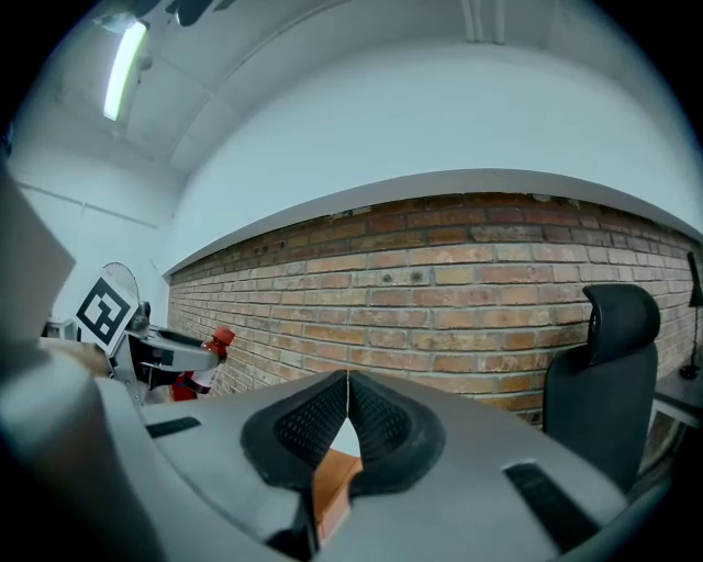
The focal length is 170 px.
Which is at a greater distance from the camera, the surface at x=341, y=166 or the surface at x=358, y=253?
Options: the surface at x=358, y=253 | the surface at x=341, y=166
the surface at x=358, y=253
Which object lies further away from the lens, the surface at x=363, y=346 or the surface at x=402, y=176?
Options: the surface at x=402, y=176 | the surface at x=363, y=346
the surface at x=363, y=346
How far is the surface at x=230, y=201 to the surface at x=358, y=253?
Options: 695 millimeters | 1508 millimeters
695 millimeters
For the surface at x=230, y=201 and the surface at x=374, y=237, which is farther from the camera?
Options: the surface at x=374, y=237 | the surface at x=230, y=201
the surface at x=230, y=201
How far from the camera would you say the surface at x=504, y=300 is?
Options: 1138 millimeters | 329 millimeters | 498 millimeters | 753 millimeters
329 millimeters
